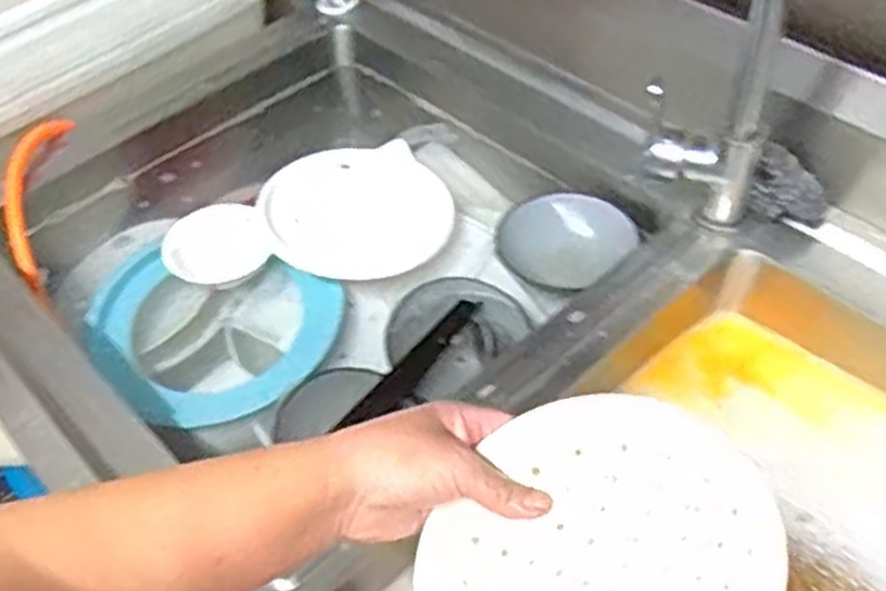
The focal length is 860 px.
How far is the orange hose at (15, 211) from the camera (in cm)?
90.4
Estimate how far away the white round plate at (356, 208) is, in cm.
90.3
